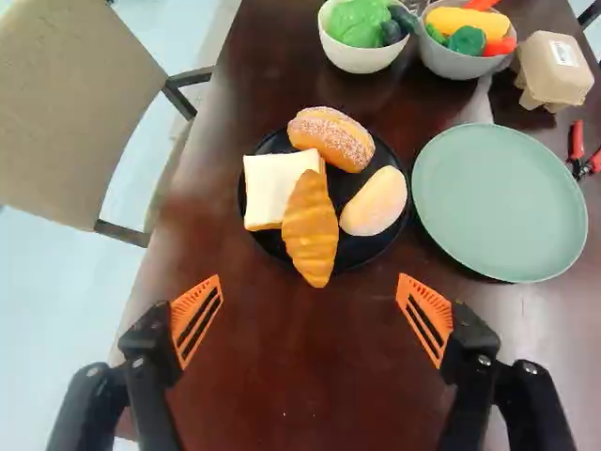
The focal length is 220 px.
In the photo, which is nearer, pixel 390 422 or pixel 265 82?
pixel 390 422

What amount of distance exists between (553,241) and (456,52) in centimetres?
33.7

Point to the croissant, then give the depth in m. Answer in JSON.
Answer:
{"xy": [312, 230], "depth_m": 0.255}

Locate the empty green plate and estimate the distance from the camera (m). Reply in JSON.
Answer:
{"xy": [499, 201], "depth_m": 0.337}

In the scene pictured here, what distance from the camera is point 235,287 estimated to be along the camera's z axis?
12.22 inches

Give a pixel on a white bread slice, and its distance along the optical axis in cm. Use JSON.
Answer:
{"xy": [271, 186], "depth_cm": 31.3}

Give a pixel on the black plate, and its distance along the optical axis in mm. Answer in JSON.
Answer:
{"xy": [353, 251], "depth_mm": 314}

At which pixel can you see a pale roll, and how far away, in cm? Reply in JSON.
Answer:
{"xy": [374, 201], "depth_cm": 28.8}

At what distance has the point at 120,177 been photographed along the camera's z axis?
4.103 ft

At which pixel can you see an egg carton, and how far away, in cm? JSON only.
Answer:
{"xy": [554, 70], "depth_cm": 34.0}

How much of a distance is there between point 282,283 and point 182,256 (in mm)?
152

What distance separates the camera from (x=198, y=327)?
14.4 centimetres

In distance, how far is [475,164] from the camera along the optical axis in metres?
0.36

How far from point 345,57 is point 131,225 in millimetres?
1279

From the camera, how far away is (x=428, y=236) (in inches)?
12.89

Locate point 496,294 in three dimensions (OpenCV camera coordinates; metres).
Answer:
(0.256, 0.083, 0.301)

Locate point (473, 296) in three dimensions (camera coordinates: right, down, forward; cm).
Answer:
(22.4, 8.5, 30.1)

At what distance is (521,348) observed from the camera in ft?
0.92

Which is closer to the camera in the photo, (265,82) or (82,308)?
(265,82)

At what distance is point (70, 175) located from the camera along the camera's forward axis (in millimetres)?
455

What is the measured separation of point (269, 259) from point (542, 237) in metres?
0.40

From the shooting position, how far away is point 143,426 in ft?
0.26

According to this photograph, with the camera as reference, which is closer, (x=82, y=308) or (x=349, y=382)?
(x=349, y=382)
